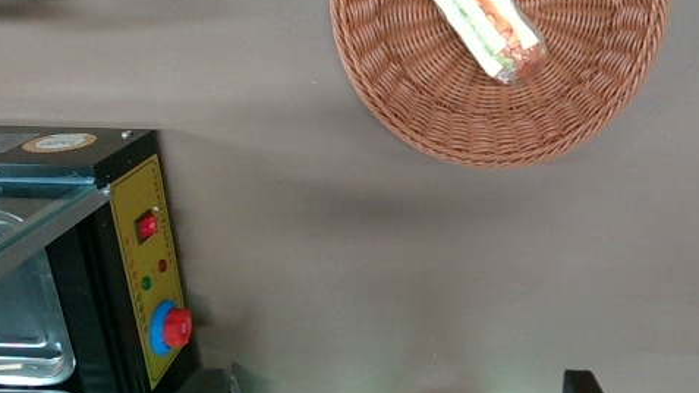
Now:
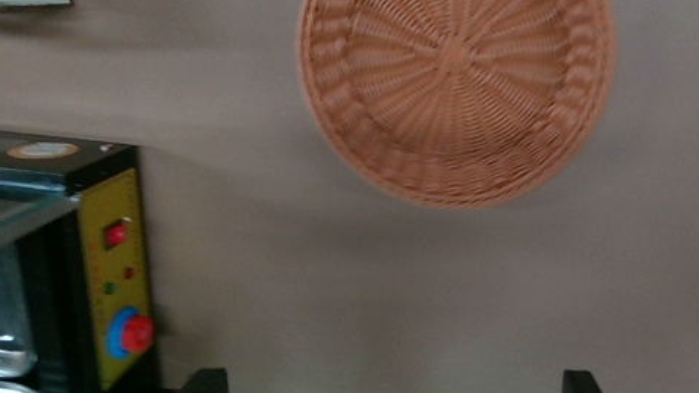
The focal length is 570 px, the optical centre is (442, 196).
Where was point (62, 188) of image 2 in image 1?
[91, 180]
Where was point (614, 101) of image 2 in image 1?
[662, 43]
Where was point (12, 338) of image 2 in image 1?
[49, 344]
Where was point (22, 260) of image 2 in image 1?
[52, 263]
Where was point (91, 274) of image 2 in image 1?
[128, 270]
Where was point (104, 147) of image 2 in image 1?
[125, 134]
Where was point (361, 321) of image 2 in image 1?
[407, 293]
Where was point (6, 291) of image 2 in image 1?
[39, 295]
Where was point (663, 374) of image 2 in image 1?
out of view
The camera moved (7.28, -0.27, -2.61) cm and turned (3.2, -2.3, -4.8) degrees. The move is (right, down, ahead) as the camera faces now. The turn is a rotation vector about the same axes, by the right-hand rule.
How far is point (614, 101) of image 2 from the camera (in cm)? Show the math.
In image 1: (662, 43)
Lens distortion: small
Corrected for the turn = (662, 43) rotated by (-3.2, 2.3, 4.8) degrees = (697, 94)
Shift in x = 697 − 614 = 83 px
Pixels from centre = 697 − 442 = 255 px
Depth = (focal length × move right − pixels from centre × move ahead) ÷ shift = (570 × 7.28 − 255 × (-2.61)) ÷ 83 = (4149.6 − (-665.55)) ÷ 83 = 4815.15 ÷ 83 = 58.0 cm
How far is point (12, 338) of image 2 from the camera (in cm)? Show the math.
In image 1: (49, 344)
Lens distortion: small
Corrected for the turn = (49, 344) rotated by (-3.2, 2.3, 4.8) degrees = (65, 342)
Shift in x = 65 − 12 = 53 px
Pixels from centre = 65 − 442 = -377 px
Depth = (focal length × move right − pixels from centre × move ahead) ÷ shift = (570 × 7.28 − (-377) × (-2.61)) ÷ 53 = (4149.6 − 983.97) ÷ 53 = 3165.63 ÷ 53 = 59.7 cm
